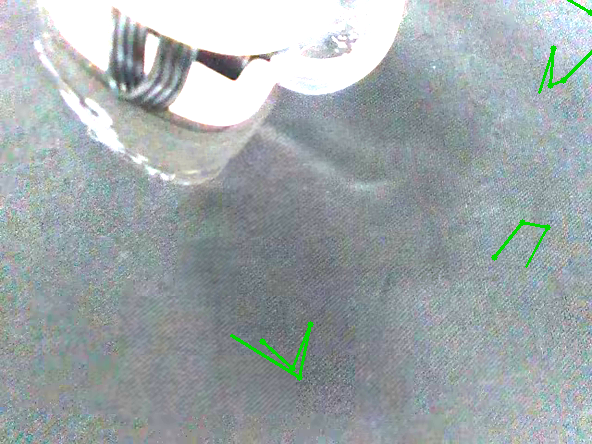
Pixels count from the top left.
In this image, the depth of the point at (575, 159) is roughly 17.4 centimeters.
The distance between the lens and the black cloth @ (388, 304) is 14.7 centimeters.
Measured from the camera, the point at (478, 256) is 15.7 centimeters away.
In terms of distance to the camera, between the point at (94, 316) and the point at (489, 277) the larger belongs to the point at (489, 277).
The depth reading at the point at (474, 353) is 14.7 centimeters.
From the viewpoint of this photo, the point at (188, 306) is 13.8 centimeters away.
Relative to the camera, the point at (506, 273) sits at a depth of 15.6 centimeters.
